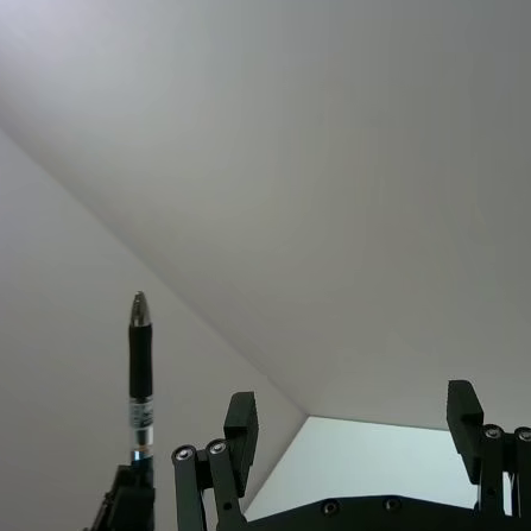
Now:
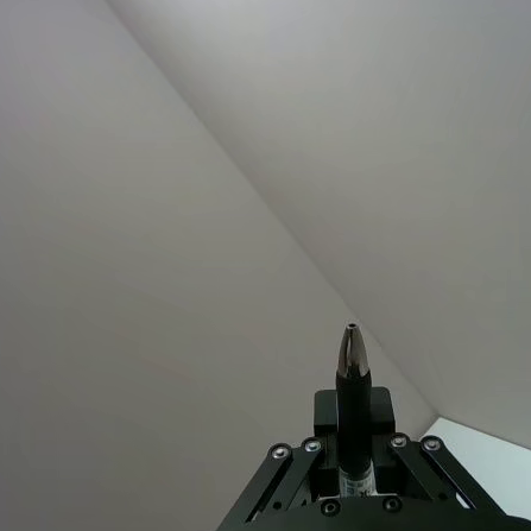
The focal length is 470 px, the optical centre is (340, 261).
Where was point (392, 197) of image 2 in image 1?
[225, 222]
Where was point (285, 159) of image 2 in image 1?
[128, 197]
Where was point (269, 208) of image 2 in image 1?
[120, 245]
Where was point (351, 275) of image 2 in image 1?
[207, 298]
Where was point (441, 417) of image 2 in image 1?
[310, 416]
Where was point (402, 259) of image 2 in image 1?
[245, 276]
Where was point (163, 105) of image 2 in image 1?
out of view
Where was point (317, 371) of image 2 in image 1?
[187, 394]
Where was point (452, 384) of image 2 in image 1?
[310, 383]
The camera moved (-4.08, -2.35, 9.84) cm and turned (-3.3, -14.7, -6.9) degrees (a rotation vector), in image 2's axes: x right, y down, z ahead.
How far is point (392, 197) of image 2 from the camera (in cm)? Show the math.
Match in image 1: (225, 222)
Lens distortion: small
Without the rotation = (225, 222) rotated by (3.3, 14.7, 6.9) degrees = (354, 190)
Disparity in x = 354 - 392 = -38 px
Pixels from centre = 354 - 340 = 14 px
Depth = (focal length * move right - pixels from centre * move ahead) / disparity = (470 * (-4.08) - 14 * 9.84) / (-38) = (-1917.6 - 137.76) / (-38) = -2055.36 / (-38) = 54.1 cm
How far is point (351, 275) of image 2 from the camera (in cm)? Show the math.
Match in image 1: (207, 298)
Lens distortion: small
Without the rotation = (207, 298) rotated by (3.3, 14.7, 6.9) degrees = (329, 261)
Disparity in x = 329 - 351 = -22 px
Pixels from centre = 329 - 340 = -11 px
Depth = (focal length * move right - pixels from centre * move ahead) / disparity = (470 * (-4.08) - (-11) * 9.84) / (-22) = (-1917.6 - (-108.24)) / (-22) = -1809.36 / (-22) = 82.2 cm
